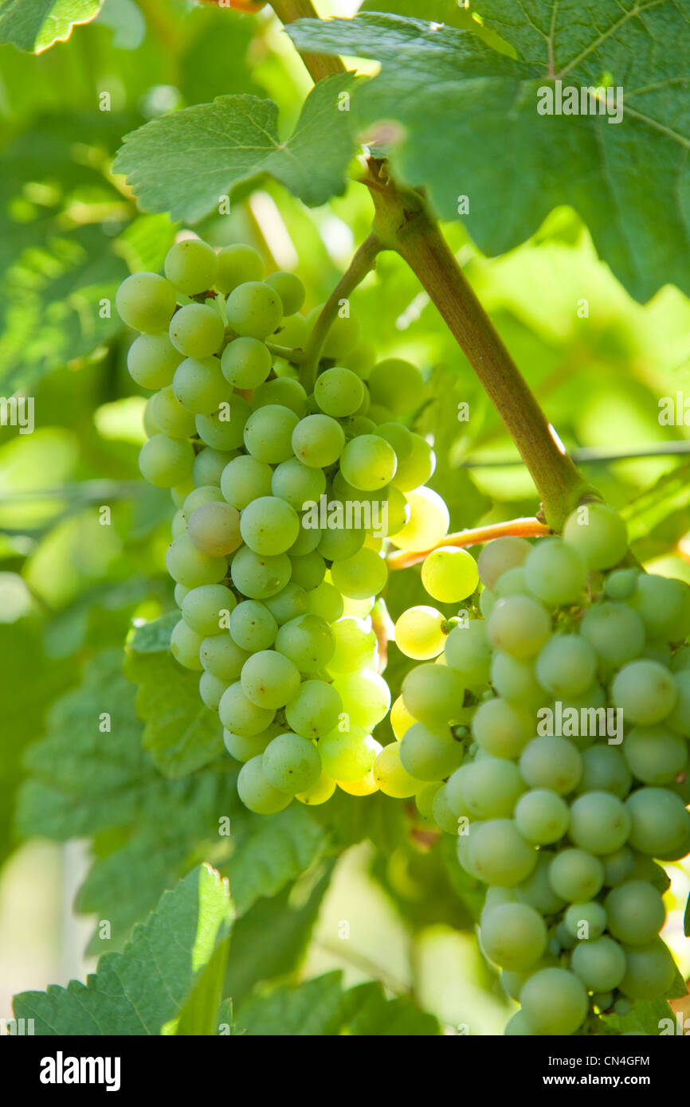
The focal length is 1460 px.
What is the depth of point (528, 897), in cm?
29.9
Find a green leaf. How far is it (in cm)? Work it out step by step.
Location: (238, 150)
Edges: (116, 170), (351, 133)
Apparent size = √((351 − 116)² + (170 − 133)²) = 238 px
Physical size ≈ 5.4 cm
Depth = focal length × physical size ÷ apparent size = 1460 × 5.4 ÷ 238 = 33.1 cm
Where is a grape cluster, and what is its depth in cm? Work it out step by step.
Location: (267, 505)
Edges: (236, 248), (320, 802)
Apparent size = √((320 − 236)² + (802 − 248)²) = 560 px
Physical size ≈ 13.2 cm
Depth = focal length × physical size ÷ apparent size = 1460 × 13.2 ÷ 560 = 34.4 cm
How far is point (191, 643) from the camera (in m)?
0.35
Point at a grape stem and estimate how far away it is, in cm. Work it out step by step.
Location: (335, 304)
Edges: (300, 379), (374, 233)
Apparent size = √((374 − 300)² + (379 − 233)²) = 164 px
Physical size ≈ 3.9 cm
Depth = focal length × physical size ÷ apparent size = 1460 × 3.9 ÷ 164 = 34.7 cm
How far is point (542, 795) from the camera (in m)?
0.29
